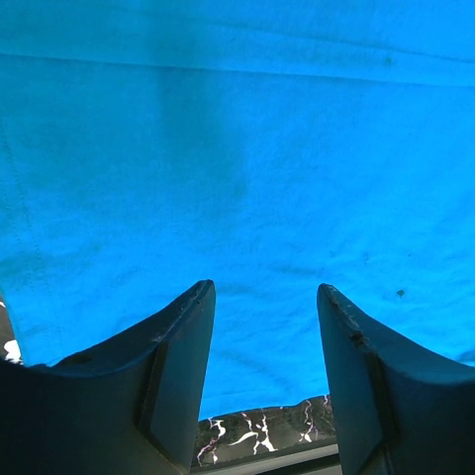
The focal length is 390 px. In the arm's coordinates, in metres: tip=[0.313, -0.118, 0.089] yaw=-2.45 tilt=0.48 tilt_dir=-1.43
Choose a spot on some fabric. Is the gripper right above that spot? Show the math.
Fabric: at (267, 148)
Going straight down, the gripper lands at: (230, 216)
Gap right in the image ≈ 0.020 m
Gap up in the image ≈ 0.037 m
Image right, in the arm's axes = (cos(yaw), sin(yaw)) = (cos(-2.45), sin(-2.45)) = (-0.770, -0.638)
Image up, in the arm's axes = (-sin(yaw), cos(yaw)) = (0.638, -0.770)
Move = gap right × image right + gap up × image up = 0.020 × (-0.770, -0.638) + 0.037 × (0.638, -0.770) = (0.008, -0.041) m
Goal = tip + move = (0.313, -0.118) + (0.008, -0.041) = (0.321, -0.159) m
Length of the move = √(0.008² + (-0.041)²) = 0.042 m
Lined up (within 0.02 m)? 0.042 ≥ 0.02, so no
